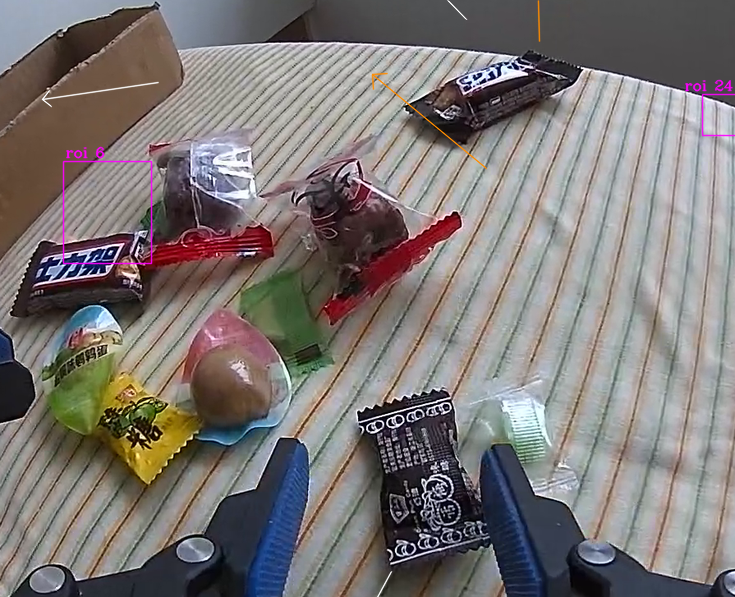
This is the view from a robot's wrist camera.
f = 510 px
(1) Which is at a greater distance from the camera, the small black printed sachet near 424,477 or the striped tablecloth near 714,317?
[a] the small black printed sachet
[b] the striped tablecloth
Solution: b
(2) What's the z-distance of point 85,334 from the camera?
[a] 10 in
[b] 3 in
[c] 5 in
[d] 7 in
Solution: d
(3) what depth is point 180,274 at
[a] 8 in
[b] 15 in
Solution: a
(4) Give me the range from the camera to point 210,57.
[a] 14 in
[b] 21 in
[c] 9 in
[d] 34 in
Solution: a
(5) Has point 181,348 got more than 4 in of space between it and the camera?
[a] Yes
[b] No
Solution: a
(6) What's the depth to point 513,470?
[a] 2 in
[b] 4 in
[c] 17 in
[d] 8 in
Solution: b
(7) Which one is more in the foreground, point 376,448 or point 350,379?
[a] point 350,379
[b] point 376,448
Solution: b
